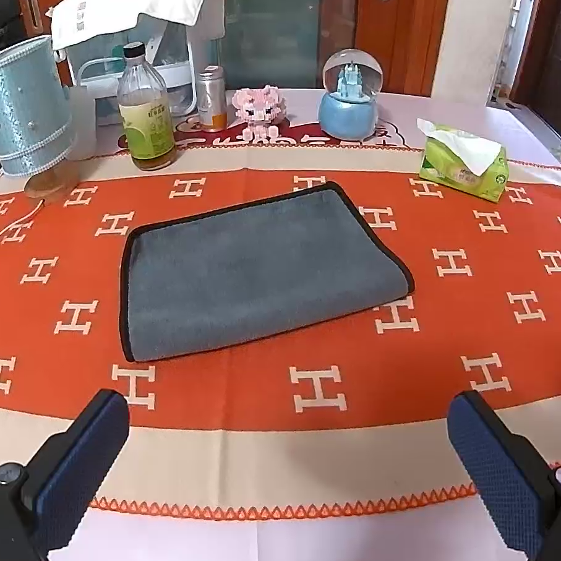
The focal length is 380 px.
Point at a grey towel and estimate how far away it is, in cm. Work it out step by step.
Position in the image: (256, 269)
Edges: (121, 301), (380, 240)
Size in pixels = sqrt((380 - 121)^2 + (301 - 240)^2) = 266 px
Physical size ≈ 29.7 cm
Distance from the camera = focal length * physical size / size in pixels = 380 * 29.7 / 266 = 42.4 cm
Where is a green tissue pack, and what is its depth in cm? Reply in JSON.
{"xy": [453, 152], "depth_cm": 48.0}
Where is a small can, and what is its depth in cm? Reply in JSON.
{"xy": [212, 107], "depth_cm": 59.5}
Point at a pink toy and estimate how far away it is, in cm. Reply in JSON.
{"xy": [260, 107], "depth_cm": 57.2}
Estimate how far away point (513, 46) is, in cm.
231.6
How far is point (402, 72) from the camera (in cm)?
73.6
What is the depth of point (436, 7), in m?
0.60
